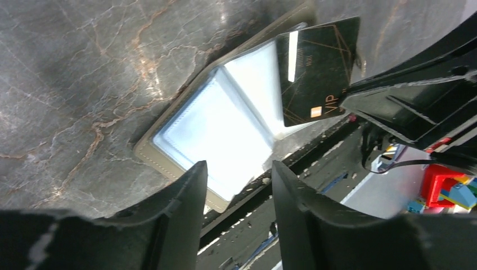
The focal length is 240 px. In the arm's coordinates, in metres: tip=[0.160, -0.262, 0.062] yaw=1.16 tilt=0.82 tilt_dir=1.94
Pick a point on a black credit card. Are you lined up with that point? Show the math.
Black credit card: pixel (316, 67)
Where the gripper would land if lowered vertically: (205, 146)
Gap right in the image ≈ 0.072 m
Gap up in the image ≈ 0.055 m
Image right, in the arm's axes = (cos(yaw), sin(yaw)) = (cos(1.16), sin(1.16)) = (0.399, 0.917)
Image up, in the arm's axes = (-sin(yaw), cos(yaw)) = (-0.917, 0.399)
Move = gap right * image right + gap up * image up = 0.072 * (0.399, 0.917) + 0.055 * (-0.917, 0.399) = (-0.022, 0.088) m
Target = tip + move = (0.160, -0.262) + (-0.022, 0.088) = (0.138, -0.174) m
Distance to move = sqrt((-0.022)^2 + 0.088^2) = 0.091 m
Lined up (within 0.02 m)? 0.091 >= 0.02, so no
